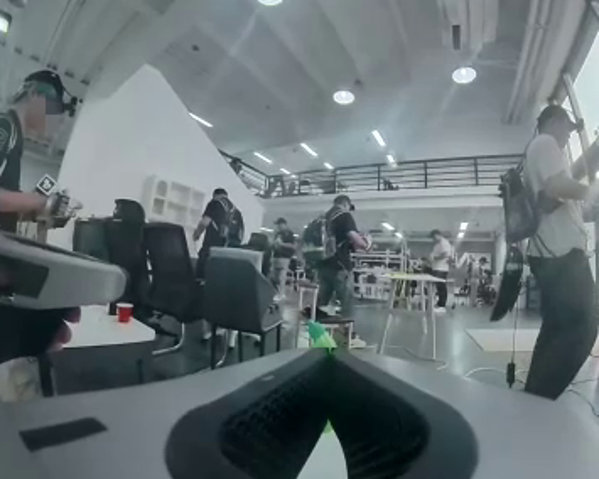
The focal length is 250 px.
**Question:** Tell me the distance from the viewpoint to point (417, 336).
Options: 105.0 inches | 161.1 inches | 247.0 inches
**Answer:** 105.0 inches

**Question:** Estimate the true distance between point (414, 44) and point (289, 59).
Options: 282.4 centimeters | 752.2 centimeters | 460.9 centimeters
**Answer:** 282.4 centimeters

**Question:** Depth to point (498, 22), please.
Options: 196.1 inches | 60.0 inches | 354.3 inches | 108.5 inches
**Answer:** 108.5 inches

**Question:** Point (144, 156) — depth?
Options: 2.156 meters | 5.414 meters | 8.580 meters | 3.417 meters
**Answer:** 3.417 meters

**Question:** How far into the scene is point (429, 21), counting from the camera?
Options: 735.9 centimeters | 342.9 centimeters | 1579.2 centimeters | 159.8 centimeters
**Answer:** 342.9 centimeters

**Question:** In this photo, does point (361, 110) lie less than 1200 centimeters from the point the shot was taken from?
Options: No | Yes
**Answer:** Yes

